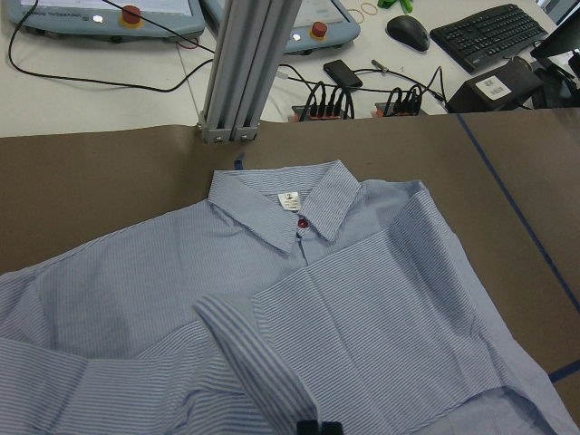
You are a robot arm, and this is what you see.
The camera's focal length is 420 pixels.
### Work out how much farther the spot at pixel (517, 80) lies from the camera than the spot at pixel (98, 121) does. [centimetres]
28.6cm

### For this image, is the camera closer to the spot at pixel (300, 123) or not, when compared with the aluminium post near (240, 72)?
No

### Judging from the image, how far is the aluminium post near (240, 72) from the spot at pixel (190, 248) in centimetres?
18.4cm

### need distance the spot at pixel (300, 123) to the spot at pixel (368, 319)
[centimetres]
27.4cm

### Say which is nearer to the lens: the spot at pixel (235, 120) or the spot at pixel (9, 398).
The spot at pixel (9, 398)

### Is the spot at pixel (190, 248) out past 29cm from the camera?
Yes

